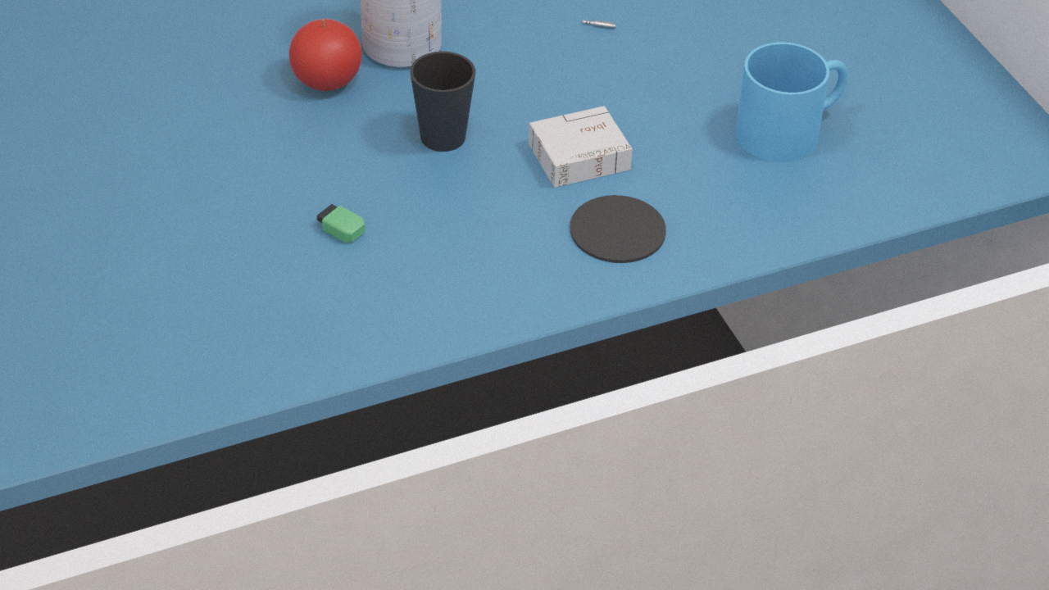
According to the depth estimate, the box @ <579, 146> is one hundred ninety-one centimetres from the camera.
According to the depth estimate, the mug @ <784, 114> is one hundred ninety centimetres from the camera.
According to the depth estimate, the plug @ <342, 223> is one hundred eighty-four centimetres from the camera.
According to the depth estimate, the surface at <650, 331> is two hundred ninety-five centimetres from the camera.
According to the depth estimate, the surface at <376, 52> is two hundred three centimetres from the camera.
